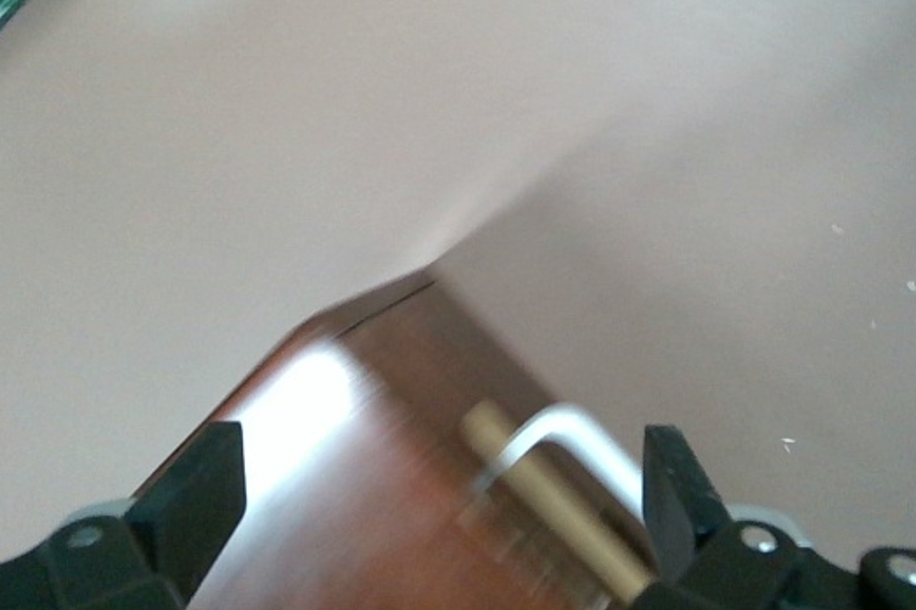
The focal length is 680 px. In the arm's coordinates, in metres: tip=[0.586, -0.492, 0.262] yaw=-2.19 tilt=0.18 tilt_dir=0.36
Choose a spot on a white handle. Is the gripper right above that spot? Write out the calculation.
White handle: at (577, 430)
Going straight down, the gripper lands at: (537, 306)
Gap right in the image ≈ 0.029 m
Gap up in the image ≈ -0.031 m
Image right, in the arm's axes = (cos(yaw), sin(yaw)) = (cos(-2.19), sin(-2.19)) = (-0.580, -0.814)
Image up, in the arm's axes = (-sin(yaw), cos(yaw)) = (0.814, -0.580)
Move = gap right × image right + gap up × image up = 0.029 × (-0.580, -0.814) + (-0.031) × (0.814, -0.580) = (-0.042, -0.006) m
Target = tip + move = (0.586, -0.492) + (-0.042, -0.006) = (0.544, -0.498) m
Distance to move = √((-0.042)² + (-0.006)²) = 0.042 m
Lined up (within 0.02 m)? 0.042 ≥ 0.02, so no
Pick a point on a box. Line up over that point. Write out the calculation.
Box: at (360, 479)
Going straight down, the gripper lands at: (537, 306)
Gap right in the image ≈ -0.044 m
Gap up in the image ≈ -0.031 m
Image right, in the arm's axes = (cos(yaw), sin(yaw)) = (cos(-2.19), sin(-2.19)) = (-0.580, -0.814)
Image up, in the arm's axes = (-sin(yaw), cos(yaw)) = (0.814, -0.580)
Move = gap right × image right + gap up × image up = -0.044 × (-0.580, -0.814) + (-0.031) × (0.814, -0.580) = (0.000, 0.054) m
Target = tip + move = (0.586, -0.492) + (0.000, 0.054) = (0.586, -0.438) m
Distance to move = √(0.000² + 0.054²) = 0.054 m
Lined up already (within 0.02 m)? 0.054 ≥ 0.02, so no
